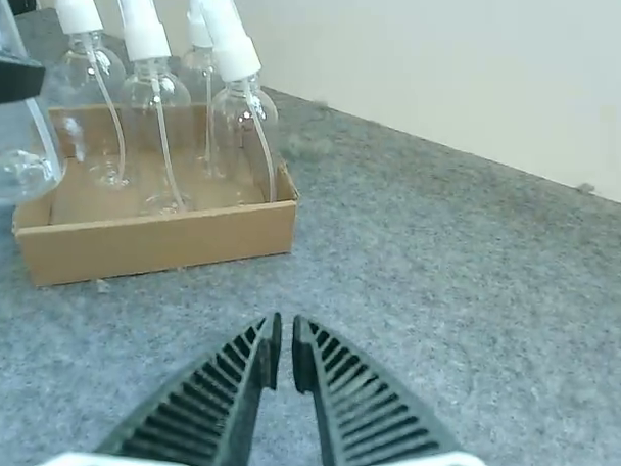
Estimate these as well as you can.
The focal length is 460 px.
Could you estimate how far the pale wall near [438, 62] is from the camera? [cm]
~41.0 cm
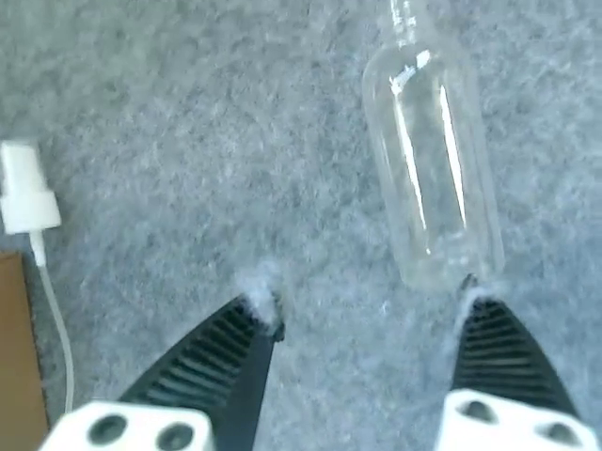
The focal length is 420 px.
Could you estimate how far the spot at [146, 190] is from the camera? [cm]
~20.3 cm
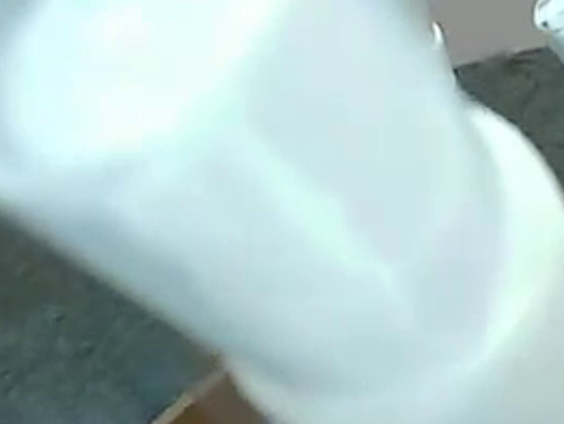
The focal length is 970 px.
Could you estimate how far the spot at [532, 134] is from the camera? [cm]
~40.0 cm
